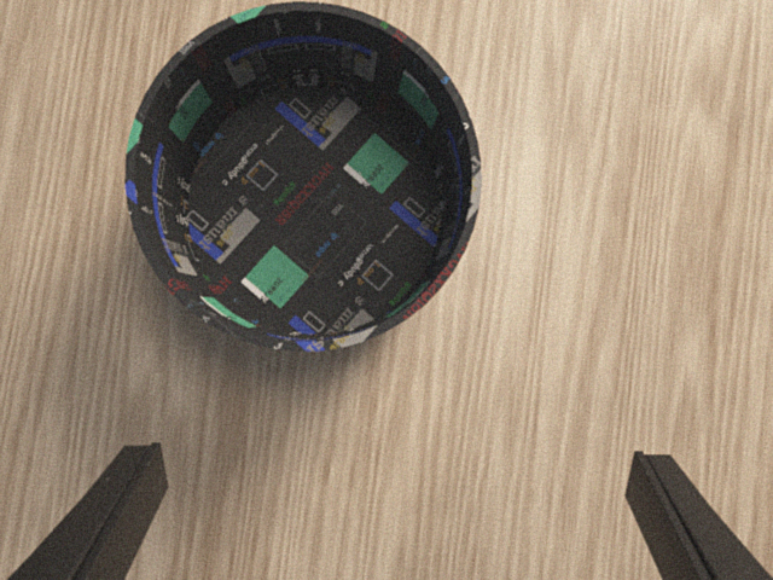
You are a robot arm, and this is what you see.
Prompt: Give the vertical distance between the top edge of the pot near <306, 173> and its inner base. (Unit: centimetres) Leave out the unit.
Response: 5

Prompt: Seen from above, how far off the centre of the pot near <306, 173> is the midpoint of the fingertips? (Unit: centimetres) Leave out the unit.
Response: 8

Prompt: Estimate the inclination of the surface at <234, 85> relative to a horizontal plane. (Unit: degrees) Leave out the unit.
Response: 87

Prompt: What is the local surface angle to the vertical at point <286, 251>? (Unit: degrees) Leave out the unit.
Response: 90

